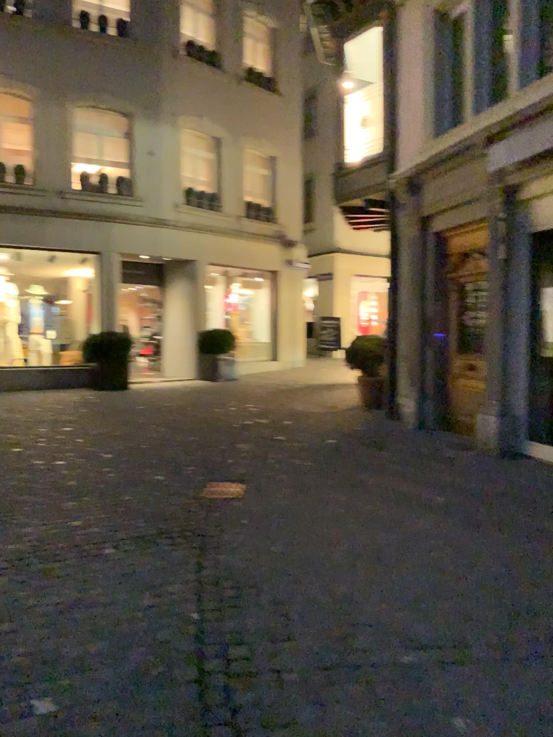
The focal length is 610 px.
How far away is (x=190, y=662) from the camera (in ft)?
7.91

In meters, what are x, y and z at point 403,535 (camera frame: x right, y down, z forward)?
(0.80, 1.09, 3.81)

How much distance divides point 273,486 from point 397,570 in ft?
5.97

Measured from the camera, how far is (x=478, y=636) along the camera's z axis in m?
2.57

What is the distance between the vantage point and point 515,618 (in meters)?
2.71

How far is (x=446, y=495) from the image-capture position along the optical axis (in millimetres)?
4586

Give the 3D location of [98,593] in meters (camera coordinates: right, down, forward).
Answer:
(-0.87, 1.14, 2.99)

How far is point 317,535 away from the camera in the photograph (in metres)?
3.84

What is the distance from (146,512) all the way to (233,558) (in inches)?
41.1

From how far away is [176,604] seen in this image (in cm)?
290

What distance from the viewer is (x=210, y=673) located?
234 cm

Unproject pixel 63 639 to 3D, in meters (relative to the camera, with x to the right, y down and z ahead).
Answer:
(-0.88, 1.16, 2.55)

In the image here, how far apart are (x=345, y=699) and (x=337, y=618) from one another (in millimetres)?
590

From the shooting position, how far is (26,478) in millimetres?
4984

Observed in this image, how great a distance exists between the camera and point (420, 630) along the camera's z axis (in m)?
2.63
